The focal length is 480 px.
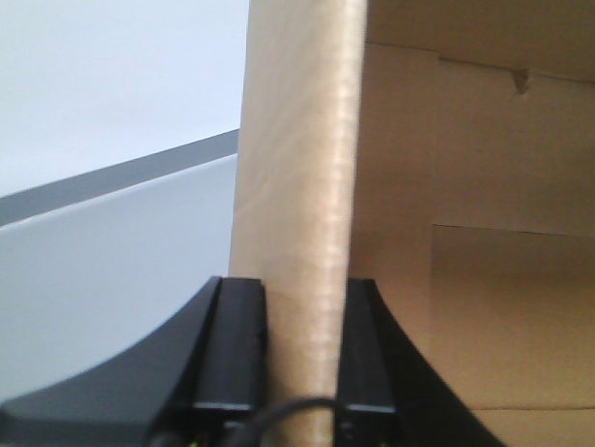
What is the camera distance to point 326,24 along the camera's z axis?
84mm

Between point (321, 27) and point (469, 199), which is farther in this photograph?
point (469, 199)

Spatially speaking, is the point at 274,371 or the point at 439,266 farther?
the point at 439,266

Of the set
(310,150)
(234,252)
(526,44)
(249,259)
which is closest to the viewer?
(310,150)

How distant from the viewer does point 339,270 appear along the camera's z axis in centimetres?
8.0

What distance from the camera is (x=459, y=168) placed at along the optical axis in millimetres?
367

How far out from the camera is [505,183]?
37.7 centimetres

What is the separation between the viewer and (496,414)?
343mm

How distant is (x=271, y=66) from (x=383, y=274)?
0.24 metres

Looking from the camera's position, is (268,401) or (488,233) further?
(488,233)

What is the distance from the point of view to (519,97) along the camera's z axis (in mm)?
383

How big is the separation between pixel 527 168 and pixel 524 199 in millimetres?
25

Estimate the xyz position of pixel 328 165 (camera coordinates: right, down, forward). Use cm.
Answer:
(0.5, -1.0, 8.0)

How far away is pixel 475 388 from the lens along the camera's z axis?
34.4 centimetres

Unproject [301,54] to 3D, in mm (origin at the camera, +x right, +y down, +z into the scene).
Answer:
(1, -34, 95)

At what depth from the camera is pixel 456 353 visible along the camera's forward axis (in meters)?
0.35

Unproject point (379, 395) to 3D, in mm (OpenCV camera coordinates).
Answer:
(12, 26, 74)

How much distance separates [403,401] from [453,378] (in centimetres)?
29.6

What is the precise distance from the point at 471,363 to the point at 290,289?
0.990 ft

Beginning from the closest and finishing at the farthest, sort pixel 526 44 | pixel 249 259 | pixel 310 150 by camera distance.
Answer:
pixel 310 150, pixel 249 259, pixel 526 44

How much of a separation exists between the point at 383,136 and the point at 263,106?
22.9 cm

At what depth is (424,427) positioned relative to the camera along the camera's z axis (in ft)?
0.22

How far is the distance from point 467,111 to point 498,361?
0.18 metres
